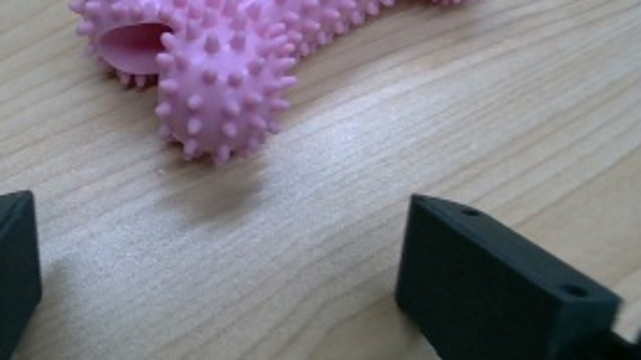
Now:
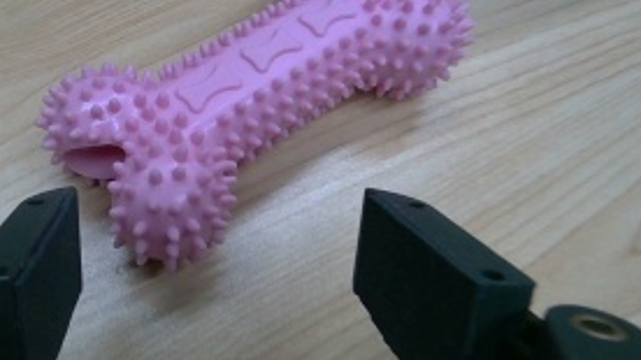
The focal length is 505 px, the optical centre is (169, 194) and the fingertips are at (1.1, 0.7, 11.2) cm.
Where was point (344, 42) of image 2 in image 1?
out of view
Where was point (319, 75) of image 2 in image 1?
out of view
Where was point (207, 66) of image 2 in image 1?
out of view
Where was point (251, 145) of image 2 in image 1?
[308, 30]
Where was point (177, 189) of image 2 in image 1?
[235, 59]
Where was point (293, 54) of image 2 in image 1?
out of view
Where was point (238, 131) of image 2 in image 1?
[295, 10]
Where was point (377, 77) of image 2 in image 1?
out of view
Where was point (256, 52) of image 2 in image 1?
out of view
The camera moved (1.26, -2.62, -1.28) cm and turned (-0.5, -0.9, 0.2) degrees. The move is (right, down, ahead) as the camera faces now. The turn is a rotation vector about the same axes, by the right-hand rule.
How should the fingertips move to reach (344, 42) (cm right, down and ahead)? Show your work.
Same point in image 1: out of view, so can't triangulate
Depth: about 13.1 cm
Right of the camera = (x - centre x) * depth / focal length = (344 - 169) * 13.1 / 505 = 4.5 cm
Down from the camera = (y - centre y) * depth / focal length = (42 - 194) * 13.1 / 505 = -3.9 cm
Offset = (right, down, depth) - fingertips = (4.5, -3.9, 13.1) - (1.1, 0.7, 11.2) = (3.4, -4.6, 1.9) cm
If I closed now, would that point be between the fingertips? no
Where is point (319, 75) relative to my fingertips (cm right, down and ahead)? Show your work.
Same point in image 1: out of view, so can't triangulate
Depth: about 13.0 cm
Right of the camera = (x - centre x) * depth / focal length = (319 - 169) * 13.0 / 505 = 3.9 cm
Down from the camera = (y - centre y) * depth / focal length = (75 - 194) * 13.0 / 505 = -3.1 cm
Offset = (right, down, depth) - fingertips = (3.9, -3.1, 13.0) - (1.1, 0.7, 11.2) = (2.8, -3.8, 1.8) cm
If I closed now, would that point be between the fingertips? no
